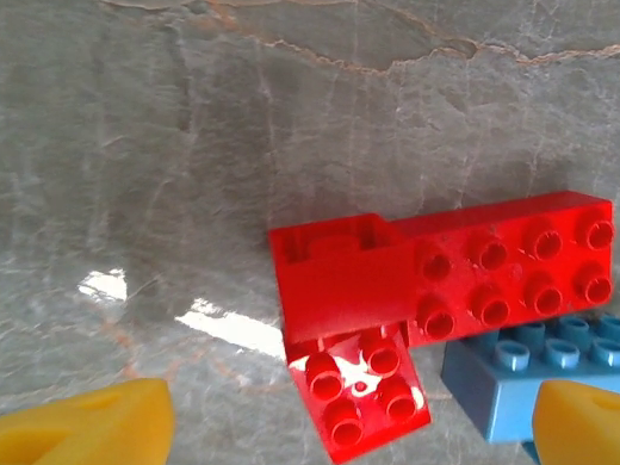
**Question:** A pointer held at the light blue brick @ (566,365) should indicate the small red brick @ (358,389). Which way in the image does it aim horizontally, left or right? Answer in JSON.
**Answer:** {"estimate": "left"}

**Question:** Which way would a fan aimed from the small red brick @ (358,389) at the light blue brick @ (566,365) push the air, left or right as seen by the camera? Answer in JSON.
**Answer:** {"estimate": "right"}

